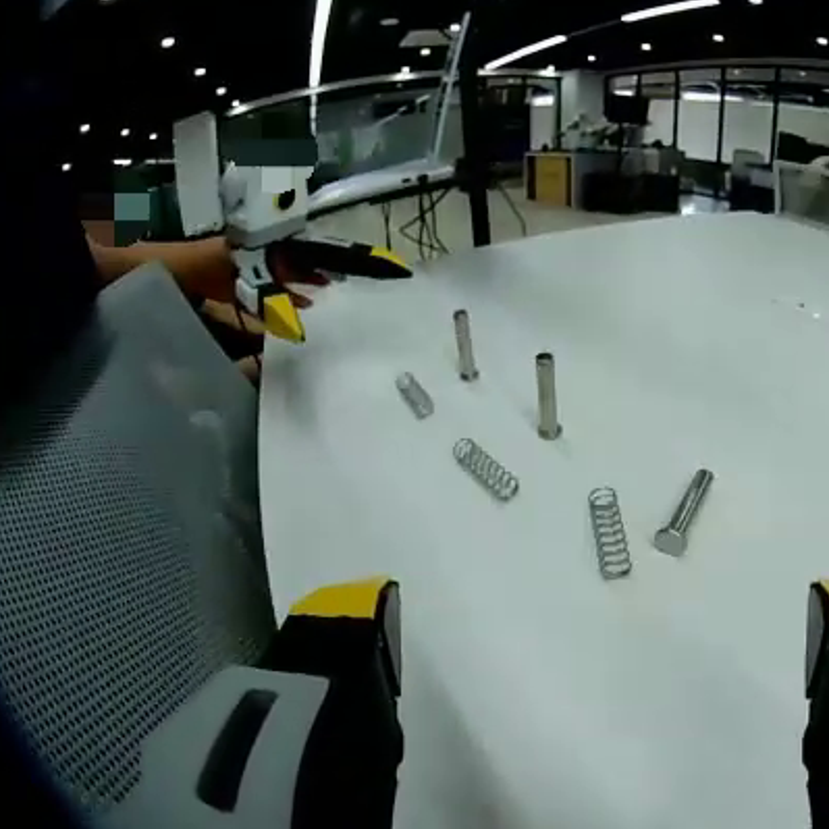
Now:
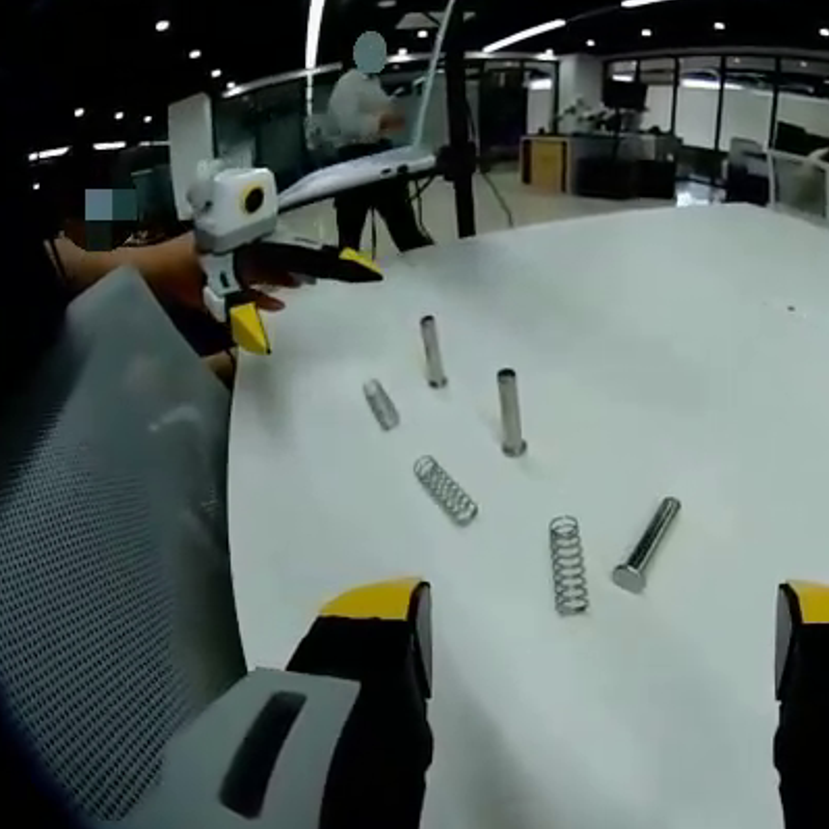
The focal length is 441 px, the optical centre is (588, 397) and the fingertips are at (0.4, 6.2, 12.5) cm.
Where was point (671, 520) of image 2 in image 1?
[706, 489]
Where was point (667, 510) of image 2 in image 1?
[701, 480]
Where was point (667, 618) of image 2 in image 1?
[706, 582]
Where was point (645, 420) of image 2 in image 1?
[673, 404]
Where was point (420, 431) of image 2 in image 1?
[456, 418]
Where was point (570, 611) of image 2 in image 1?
[613, 576]
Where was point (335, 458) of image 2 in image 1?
[370, 445]
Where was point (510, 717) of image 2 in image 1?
[545, 694]
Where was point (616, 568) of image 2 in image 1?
[657, 532]
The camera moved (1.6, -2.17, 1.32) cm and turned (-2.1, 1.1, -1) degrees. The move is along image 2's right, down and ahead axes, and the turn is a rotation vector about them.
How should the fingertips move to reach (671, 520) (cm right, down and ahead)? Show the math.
Same point in image 1: (706, 489)
Lens distortion: small
Corrected for the turn = (706, 489) rotated by (2.1, -1.1, 1) degrees = (695, 474)
Shift in y = 474 - 520 = -46 px
Pixels from centre = 474 - 397 = 77 px
Depth = (focal length * move down - pixels from centre * move ahead) / shift = (441 * (-2.17) - 77 * 1.32) / (-46) = (-956.97 - 101.64) / (-46) = -1058.61 / (-46) = 23.0 cm
Right of the camera ~ 4.5 cm
Down from the camera ~ 6.7 cm
Offset = (right, down, depth) - fingertips = (4.5, 6.7, 23.0) - (0.4, 6.2, 12.5) = (4.1, 0.5, 10.5) cm
Between the fingers? no
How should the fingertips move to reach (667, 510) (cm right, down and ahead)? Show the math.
Same point in image 1: (701, 480)
Lens distortion: small
Corrected for the turn = (701, 480) rotated by (2.1, -1.1, 1) degrees = (690, 465)
Shift in y = 465 - 510 = -45 px
Pixels from centre = 465 - 397 = 68 px
Depth = (focal length * move down - pixels from centre * move ahead) / shift = (441 * (-2.17) - 68 * 1.32) / (-45) = (-956.97 - 89.76) / (-45) = -1046.73 / (-45) = 23.3 cm
Right of the camera ~ 4.3 cm
Down from the camera ~ 6.2 cm
Offset = (right, down, depth) - fingertips = (4.3, 6.2, 23.3) - (0.4, 6.2, 12.5) = (3.9, 0.0, 10.8) cm
Between the fingers? no
